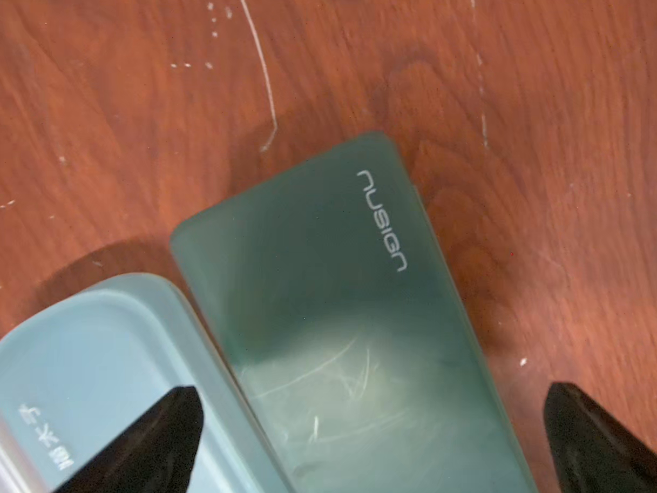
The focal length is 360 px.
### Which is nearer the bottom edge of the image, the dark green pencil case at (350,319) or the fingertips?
The fingertips are nearer the bottom of the image than the dark green pencil case at (350,319).

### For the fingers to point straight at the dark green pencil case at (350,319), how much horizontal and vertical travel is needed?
You'd go 0.9 centimetres left and 2.1 centimetres up.

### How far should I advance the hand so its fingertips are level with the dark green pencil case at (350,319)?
The dark green pencil case at (350,319) is 1.0 centimetres ahead.

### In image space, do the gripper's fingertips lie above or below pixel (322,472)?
The gripper's fingertips appear above pixel (322,472) in the picture.

